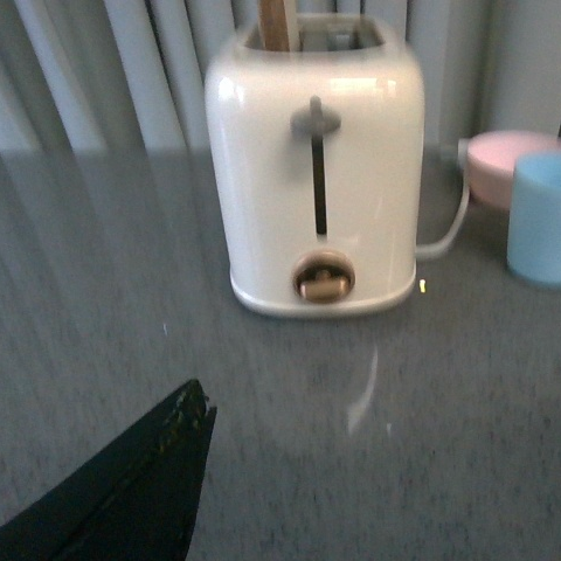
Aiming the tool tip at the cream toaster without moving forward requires 24 mm to the left and 26 mm up.
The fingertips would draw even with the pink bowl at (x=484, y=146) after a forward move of 422 mm.
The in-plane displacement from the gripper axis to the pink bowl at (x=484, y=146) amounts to 133 mm to the right and 48 mm down.
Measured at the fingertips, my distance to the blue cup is 257 mm.
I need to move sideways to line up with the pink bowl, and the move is 133 mm to the right.
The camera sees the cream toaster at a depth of 211 mm.
